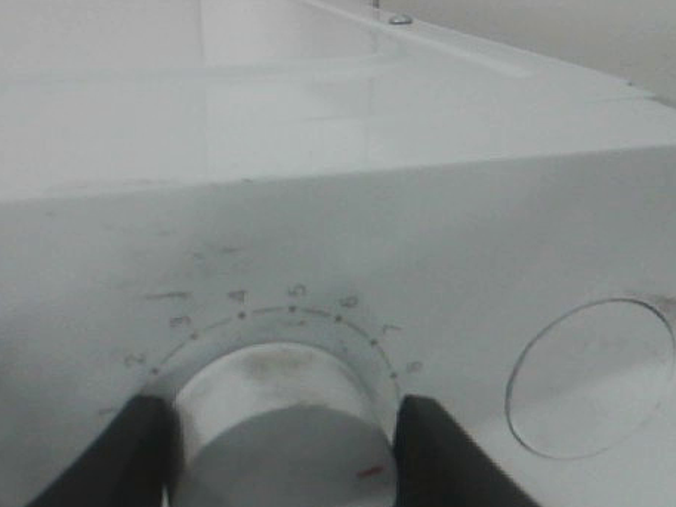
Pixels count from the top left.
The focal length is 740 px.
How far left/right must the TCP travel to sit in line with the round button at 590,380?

About 2.2 inches right, I think.

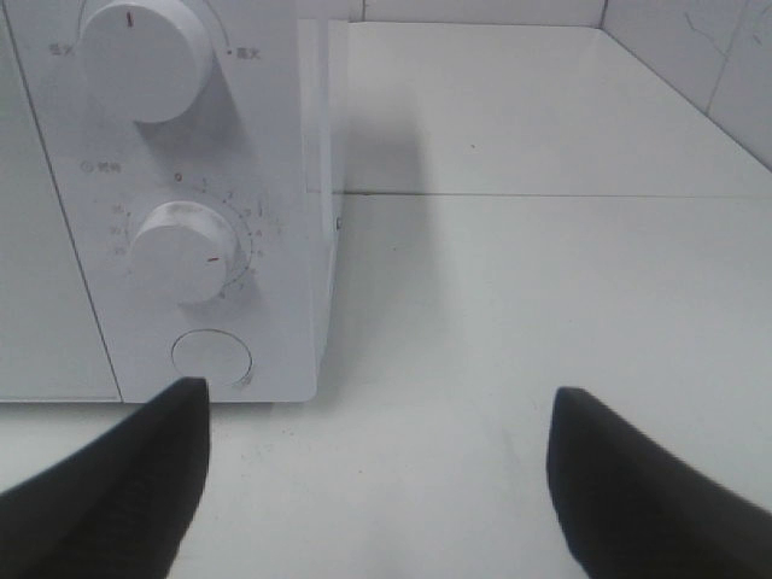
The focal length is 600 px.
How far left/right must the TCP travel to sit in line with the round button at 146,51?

About 2.8 inches left, I think.

